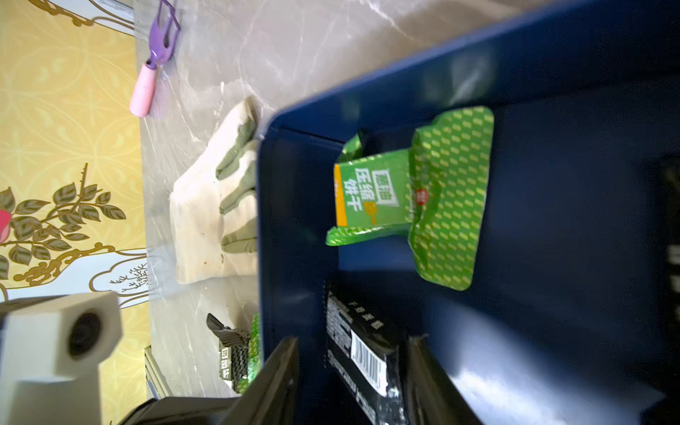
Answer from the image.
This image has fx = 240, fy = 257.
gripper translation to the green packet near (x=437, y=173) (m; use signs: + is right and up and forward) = [+0.040, +0.056, +0.038]
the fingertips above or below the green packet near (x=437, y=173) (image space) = below
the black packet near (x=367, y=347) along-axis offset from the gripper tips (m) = 0.006
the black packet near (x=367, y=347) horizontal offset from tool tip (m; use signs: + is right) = +0.009
